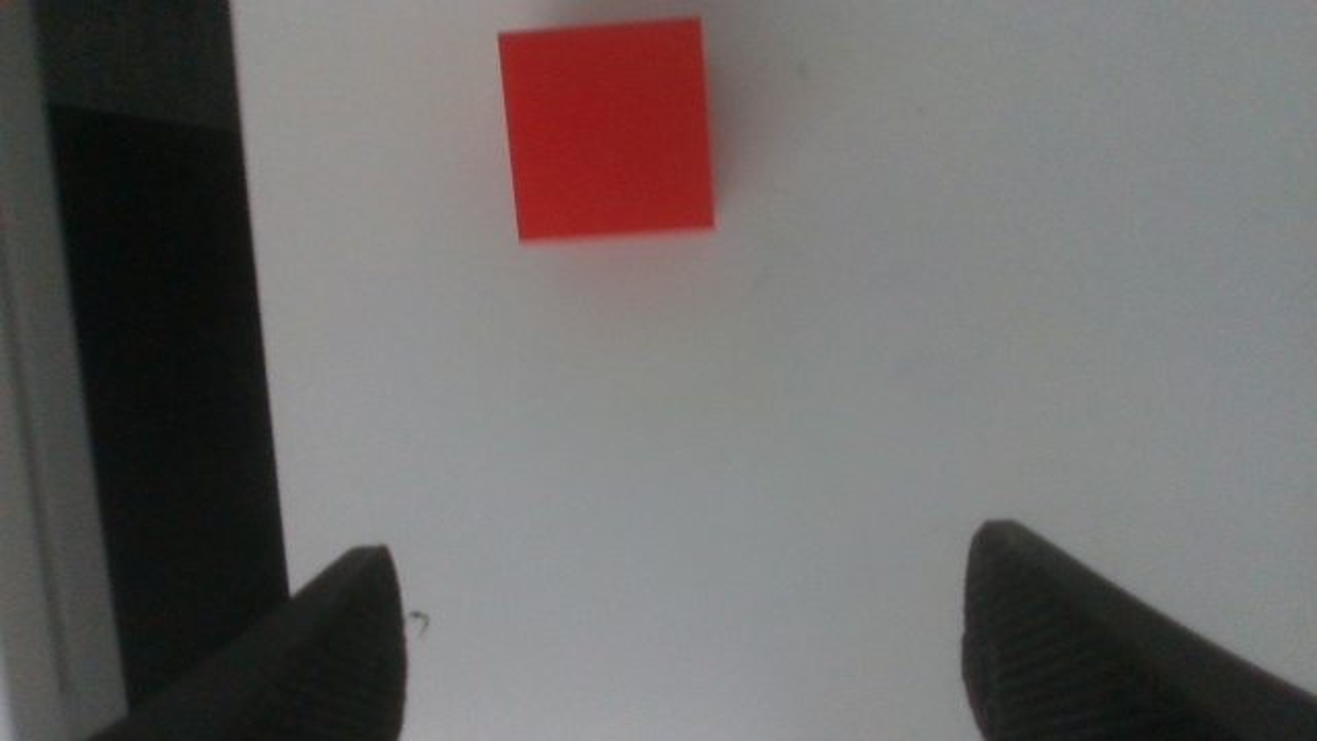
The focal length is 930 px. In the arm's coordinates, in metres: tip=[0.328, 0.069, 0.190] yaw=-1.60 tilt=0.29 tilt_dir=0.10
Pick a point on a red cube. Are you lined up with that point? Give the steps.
Red cube: at (612, 128)
Going straight down, the gripper lands at: (699, 416)
Error right in the image ≈ -0.017 m
Error up in the image ≈ 0.078 m
Image right, in the arm's axes = (cos(yaw), sin(yaw)) = (cos(-1.60), sin(-1.60)) = (-0.029, -1.000)
Image up, in the arm's axes = (-sin(yaw), cos(yaw)) = (1.000, -0.029)
Move = error right * image right + error up * image up = -0.017 * (-0.029, -1.000) + 0.078 * (1.000, -0.029) = (0.078, 0.015) m
Goal = tip + move = (0.328, 0.069) + (0.078, 0.015) = (0.406, 0.084) m
Length of the move = sqrt(0.078^2 + 0.015^2) = 0.079 m
Lined up (within 0.02 m)? 0.079 >= 0.02, so no
